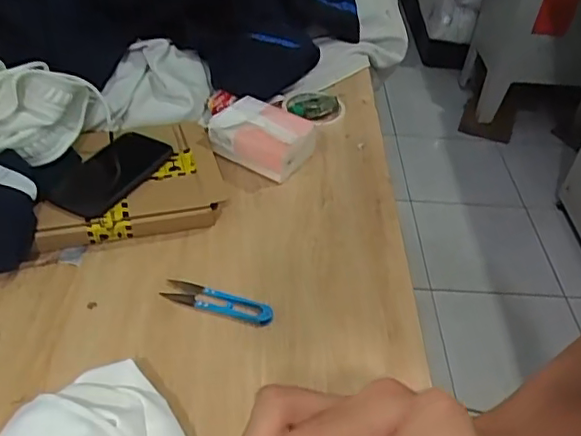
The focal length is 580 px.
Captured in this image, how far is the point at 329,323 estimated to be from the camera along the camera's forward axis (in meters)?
0.601

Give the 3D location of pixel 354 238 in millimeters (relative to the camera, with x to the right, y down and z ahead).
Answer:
(77, 25, 697)

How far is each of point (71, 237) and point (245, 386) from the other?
263 millimetres

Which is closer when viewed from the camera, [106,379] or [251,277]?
[106,379]

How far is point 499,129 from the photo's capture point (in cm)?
224.7

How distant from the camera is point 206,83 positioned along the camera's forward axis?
83.7 centimetres

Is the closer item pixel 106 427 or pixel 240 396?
pixel 106 427

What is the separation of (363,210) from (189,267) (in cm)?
23.3

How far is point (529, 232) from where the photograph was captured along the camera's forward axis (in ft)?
6.337

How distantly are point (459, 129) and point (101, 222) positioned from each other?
1.943 meters

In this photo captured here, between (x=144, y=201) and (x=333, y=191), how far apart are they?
0.780 ft

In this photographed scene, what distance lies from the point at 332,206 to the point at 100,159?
0.307 metres

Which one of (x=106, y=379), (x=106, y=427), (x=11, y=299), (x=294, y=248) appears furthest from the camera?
(x=294, y=248)

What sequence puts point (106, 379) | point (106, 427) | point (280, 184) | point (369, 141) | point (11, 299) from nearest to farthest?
point (106, 427), point (106, 379), point (11, 299), point (280, 184), point (369, 141)

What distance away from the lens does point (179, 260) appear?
25.63 inches

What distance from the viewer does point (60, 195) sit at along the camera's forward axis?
2.335ft

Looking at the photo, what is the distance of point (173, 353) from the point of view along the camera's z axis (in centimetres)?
55.6

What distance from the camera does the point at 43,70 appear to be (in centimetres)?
64.8

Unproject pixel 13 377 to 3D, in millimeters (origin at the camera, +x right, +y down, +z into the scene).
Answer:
(-259, 149, 536)

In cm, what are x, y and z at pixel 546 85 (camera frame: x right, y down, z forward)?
(97.7, -50.6, 220.9)

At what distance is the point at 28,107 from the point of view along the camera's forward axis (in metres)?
0.645

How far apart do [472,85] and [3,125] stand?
7.389ft

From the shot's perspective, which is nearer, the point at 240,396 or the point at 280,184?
the point at 240,396
